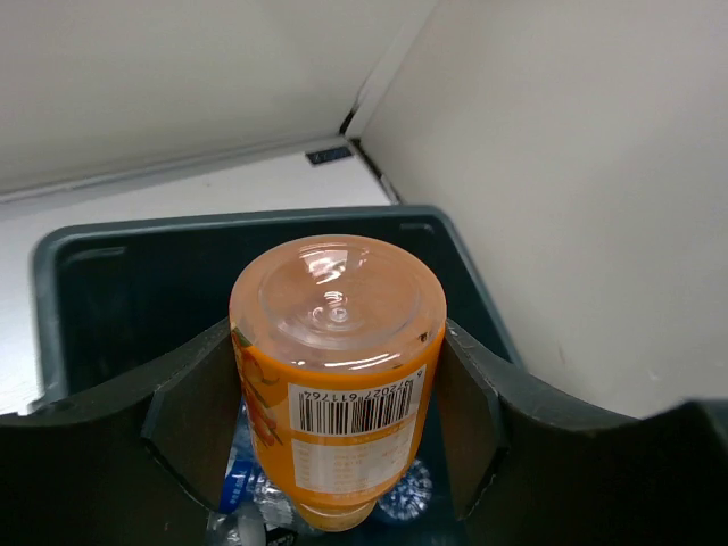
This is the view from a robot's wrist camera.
For this image, determine the depth of the surface at (433, 330).
Depth: 120 mm.
How much is the distance from the surface at (531, 139) to the surface at (342, 23)?
Somewhere around 347 mm.
delta depth the surface at (531, 139) vs the surface at (73, 408)?
642 mm behind.
Report the depth value at the surface at (117, 333).
I'd say 356 mm.
Range to the surface at (342, 23)?
Approximately 678 mm.
Which lies at the greater depth: the surface at (379, 338) or the surface at (458, 104)?
The surface at (458, 104), by depth.
